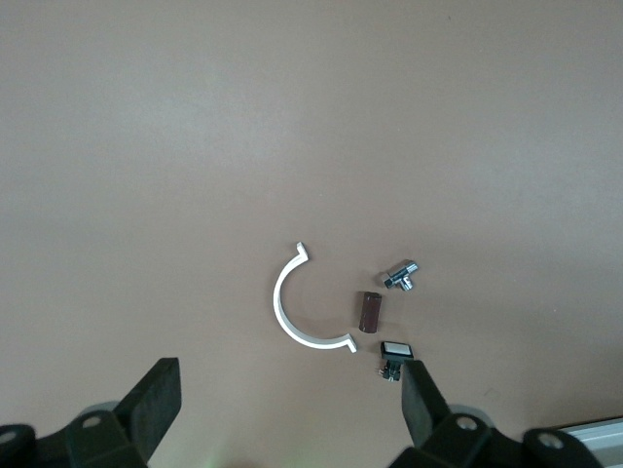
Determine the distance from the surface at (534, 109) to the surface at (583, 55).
9.8 centimeters
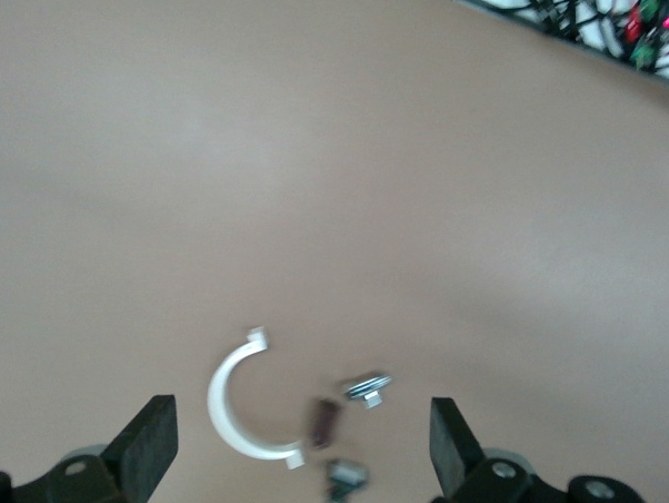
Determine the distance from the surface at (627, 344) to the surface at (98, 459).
66.0 centimeters
